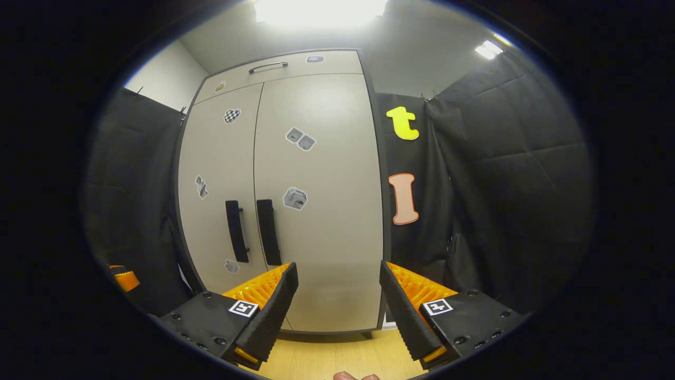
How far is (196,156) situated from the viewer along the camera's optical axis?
0.306 metres

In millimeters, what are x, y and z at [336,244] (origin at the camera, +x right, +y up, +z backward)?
(-6, -114, -317)

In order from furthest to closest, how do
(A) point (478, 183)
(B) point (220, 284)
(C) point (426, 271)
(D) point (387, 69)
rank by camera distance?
(D) point (387, 69) → (C) point (426, 271) → (A) point (478, 183) → (B) point (220, 284)

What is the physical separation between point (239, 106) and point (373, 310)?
659mm

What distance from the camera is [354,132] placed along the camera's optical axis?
31.7 cm

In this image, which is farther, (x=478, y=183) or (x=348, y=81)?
(x=478, y=183)

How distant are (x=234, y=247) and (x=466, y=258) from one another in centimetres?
103.5

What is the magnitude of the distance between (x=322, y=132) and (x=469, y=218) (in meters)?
0.859

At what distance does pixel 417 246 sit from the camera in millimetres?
869

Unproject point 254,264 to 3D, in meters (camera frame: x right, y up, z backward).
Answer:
(-0.189, -0.180, -0.313)

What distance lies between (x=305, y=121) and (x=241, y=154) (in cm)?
15.9

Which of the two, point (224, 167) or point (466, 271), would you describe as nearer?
point (224, 167)

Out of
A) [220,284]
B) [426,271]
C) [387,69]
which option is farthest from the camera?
[387,69]

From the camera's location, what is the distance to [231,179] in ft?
1.024

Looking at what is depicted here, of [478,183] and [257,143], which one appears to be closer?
[257,143]

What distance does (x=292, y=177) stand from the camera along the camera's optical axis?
317 millimetres

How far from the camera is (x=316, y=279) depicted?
316 mm

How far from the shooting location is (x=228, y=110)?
31.1 centimetres

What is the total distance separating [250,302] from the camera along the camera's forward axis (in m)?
0.073

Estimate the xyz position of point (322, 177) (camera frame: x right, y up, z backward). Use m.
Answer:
(-0.031, 0.034, -0.317)

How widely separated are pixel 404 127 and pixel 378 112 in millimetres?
735

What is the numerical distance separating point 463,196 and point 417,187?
27.4cm

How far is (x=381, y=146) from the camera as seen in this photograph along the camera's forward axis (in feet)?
1.025
